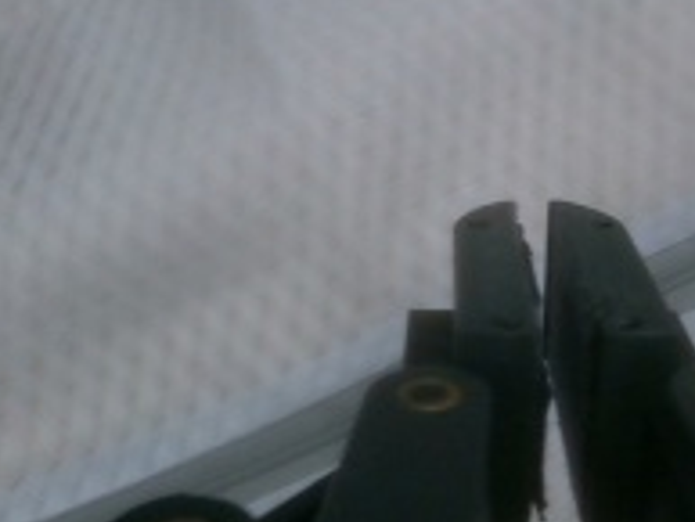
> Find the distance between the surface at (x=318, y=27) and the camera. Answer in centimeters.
about 18.1 cm
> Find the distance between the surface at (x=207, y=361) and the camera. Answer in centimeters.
about 16.6 cm
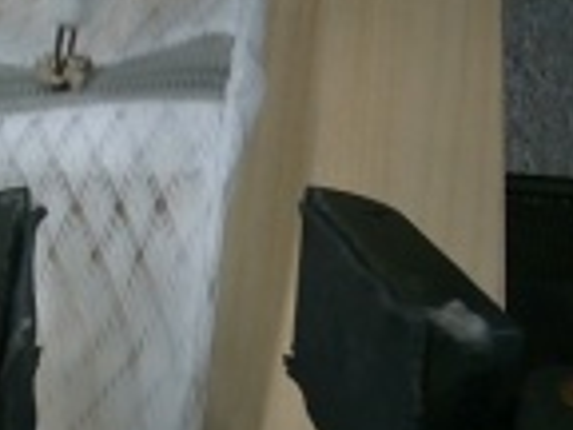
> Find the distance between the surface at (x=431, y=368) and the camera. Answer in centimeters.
about 7.4 cm
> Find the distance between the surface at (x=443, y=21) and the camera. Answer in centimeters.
about 18.8 cm
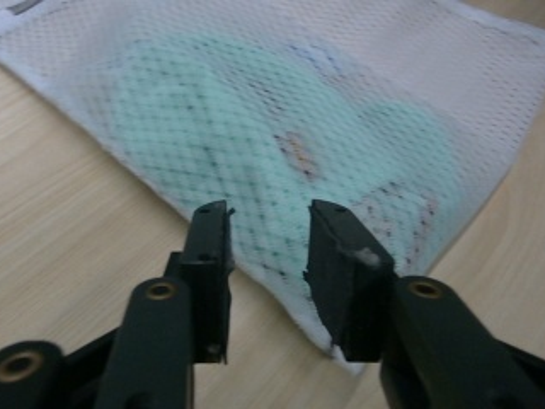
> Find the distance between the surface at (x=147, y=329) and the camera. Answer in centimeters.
about 5.9 cm
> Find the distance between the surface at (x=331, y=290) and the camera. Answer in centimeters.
about 8.5 cm
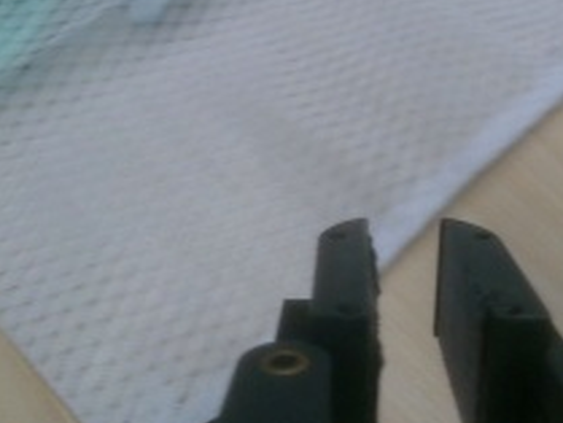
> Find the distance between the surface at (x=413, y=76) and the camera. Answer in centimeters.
about 21.9 cm
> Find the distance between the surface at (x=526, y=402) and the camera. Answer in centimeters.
about 7.2 cm
